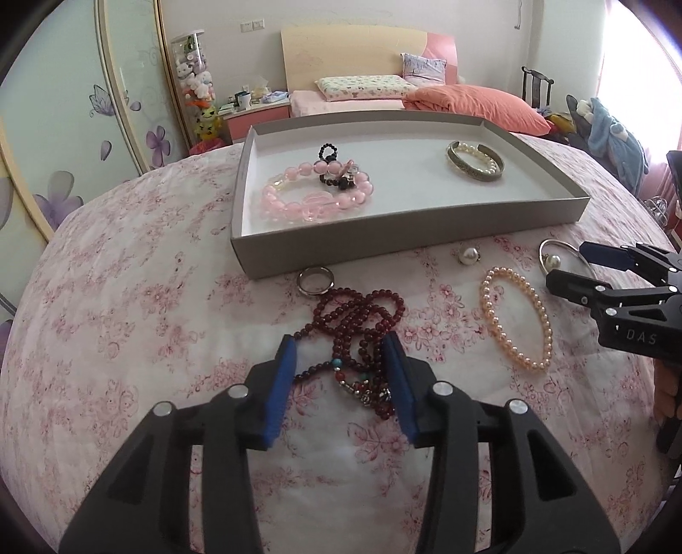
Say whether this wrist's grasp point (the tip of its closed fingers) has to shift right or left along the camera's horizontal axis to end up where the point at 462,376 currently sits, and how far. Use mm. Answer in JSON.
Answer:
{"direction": "right", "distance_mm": 62}

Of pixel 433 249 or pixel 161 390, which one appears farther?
pixel 433 249

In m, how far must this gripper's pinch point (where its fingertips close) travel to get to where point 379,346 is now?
0.020

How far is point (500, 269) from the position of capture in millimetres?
153

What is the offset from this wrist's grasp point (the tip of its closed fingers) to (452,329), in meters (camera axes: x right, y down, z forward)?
(0.062, -0.007, 0.002)

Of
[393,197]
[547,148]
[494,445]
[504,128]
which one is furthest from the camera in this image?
[504,128]

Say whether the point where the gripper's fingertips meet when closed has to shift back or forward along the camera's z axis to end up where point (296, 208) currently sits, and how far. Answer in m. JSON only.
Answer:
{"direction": "forward", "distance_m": 0.052}

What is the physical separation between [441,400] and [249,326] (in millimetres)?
106

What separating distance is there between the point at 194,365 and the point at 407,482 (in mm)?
122

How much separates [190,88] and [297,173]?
1933mm

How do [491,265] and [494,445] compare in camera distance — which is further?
[491,265]

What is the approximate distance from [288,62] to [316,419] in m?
2.170

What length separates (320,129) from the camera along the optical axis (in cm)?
27.7

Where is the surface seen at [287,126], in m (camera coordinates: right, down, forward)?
(-0.062, -0.178, 0.268)

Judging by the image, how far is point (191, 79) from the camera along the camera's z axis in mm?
1212

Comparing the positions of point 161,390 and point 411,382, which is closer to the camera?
point 411,382

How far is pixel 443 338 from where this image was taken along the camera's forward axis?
0.130 metres

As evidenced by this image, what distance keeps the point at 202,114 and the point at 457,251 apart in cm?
206.6

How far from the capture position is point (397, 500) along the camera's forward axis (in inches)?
3.16

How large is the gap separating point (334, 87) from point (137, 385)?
1.823m

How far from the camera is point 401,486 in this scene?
0.084 m

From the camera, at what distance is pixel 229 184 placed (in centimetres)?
23.4

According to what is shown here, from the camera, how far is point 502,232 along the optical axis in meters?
0.175

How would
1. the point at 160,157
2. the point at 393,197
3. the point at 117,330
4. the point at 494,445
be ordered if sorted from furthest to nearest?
the point at 160,157 → the point at 393,197 → the point at 117,330 → the point at 494,445

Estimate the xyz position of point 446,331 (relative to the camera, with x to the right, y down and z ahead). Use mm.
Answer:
(58, 29, 132)

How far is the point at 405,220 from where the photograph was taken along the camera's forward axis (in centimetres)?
14.4

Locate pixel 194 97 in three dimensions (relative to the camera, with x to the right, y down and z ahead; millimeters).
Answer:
(-1055, -1309, 1338)
